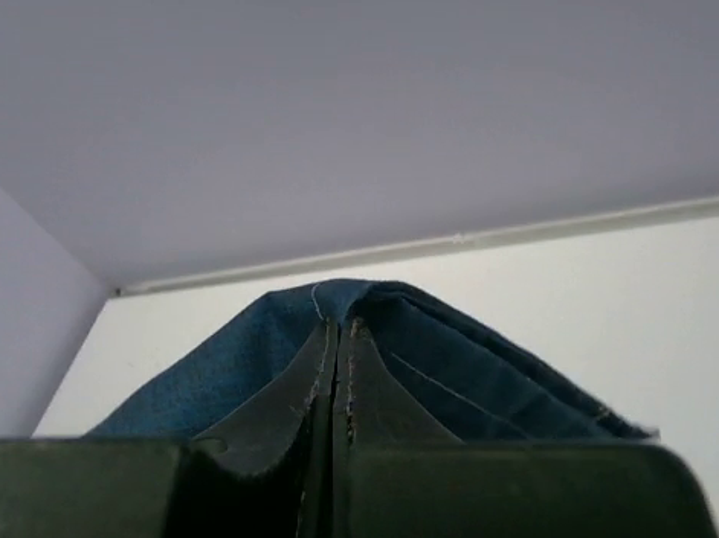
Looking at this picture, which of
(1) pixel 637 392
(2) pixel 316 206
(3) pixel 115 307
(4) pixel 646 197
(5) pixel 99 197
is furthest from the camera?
(3) pixel 115 307

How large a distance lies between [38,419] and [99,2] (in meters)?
0.61

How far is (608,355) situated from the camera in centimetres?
56.5

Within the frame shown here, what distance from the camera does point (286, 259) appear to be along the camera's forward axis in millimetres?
893

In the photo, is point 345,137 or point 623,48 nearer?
point 623,48

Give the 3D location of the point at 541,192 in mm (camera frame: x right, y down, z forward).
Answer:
(210, -89, 695)

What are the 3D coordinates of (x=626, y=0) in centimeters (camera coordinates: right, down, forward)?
(22.7, -22.8, 50.0)

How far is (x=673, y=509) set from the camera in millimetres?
32

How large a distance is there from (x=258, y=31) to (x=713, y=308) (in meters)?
0.51

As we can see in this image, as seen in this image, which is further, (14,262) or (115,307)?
(115,307)

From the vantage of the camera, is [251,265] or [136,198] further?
[251,265]

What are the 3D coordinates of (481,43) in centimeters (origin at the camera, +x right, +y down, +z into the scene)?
(11.5, -21.2, 56.0)

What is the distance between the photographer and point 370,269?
2.554ft

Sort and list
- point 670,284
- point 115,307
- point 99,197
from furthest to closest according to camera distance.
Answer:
point 115,307 → point 99,197 → point 670,284

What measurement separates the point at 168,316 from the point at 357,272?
30.2 cm

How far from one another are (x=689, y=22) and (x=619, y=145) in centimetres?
14.4

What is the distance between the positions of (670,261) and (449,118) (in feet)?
0.88

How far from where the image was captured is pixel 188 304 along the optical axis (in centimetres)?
88.5

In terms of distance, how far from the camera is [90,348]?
914 millimetres

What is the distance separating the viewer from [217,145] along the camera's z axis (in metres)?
0.74

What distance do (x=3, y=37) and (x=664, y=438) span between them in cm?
78.4

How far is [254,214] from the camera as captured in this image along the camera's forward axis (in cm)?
83.0

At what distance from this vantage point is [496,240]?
2.371 ft
